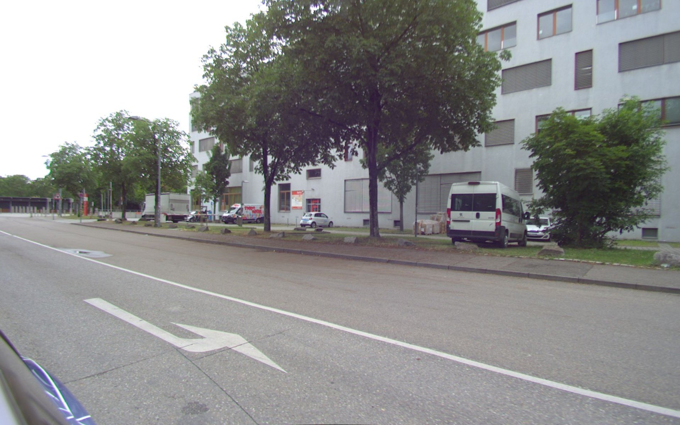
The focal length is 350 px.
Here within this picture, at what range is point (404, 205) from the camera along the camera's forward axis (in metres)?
32.9

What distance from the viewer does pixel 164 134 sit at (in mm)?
33047

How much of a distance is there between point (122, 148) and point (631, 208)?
39399 mm

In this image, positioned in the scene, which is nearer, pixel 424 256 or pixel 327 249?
pixel 424 256

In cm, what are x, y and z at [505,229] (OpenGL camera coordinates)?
(612, -64, -1265)

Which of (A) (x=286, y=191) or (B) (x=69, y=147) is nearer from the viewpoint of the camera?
(A) (x=286, y=191)

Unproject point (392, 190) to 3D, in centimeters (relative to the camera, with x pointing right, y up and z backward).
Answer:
(471, 165, -2889)

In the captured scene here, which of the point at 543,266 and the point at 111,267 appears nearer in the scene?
the point at 543,266

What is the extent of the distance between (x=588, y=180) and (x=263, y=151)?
16159 mm

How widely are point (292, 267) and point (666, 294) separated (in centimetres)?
849

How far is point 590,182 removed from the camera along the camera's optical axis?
11.9m

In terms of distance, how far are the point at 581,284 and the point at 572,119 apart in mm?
7564

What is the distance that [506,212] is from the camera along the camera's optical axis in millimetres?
13085

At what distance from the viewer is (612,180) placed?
46.3 ft

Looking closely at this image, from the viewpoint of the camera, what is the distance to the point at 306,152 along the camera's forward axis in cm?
2200

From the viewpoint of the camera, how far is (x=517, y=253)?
1171 centimetres

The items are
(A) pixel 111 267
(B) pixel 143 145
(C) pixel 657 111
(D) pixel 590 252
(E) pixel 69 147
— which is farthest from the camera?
(E) pixel 69 147

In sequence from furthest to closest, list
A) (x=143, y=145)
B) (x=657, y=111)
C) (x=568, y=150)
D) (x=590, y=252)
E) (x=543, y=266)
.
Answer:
(x=143, y=145), (x=657, y=111), (x=568, y=150), (x=590, y=252), (x=543, y=266)

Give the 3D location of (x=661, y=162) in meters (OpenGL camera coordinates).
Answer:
(12.05, 1.75, -13.05)

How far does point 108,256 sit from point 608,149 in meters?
18.2

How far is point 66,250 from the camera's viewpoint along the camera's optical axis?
49.3 feet

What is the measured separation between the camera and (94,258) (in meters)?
12.8

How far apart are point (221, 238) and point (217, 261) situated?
345 inches
